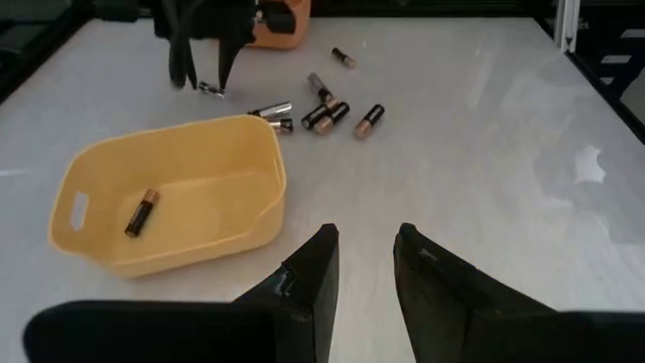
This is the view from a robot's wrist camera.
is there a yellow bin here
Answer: Yep
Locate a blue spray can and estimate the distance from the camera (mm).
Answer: I can't answer that: there isn't a blue spray can in the photo.
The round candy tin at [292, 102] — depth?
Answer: I don't see any round candy tin in this image.
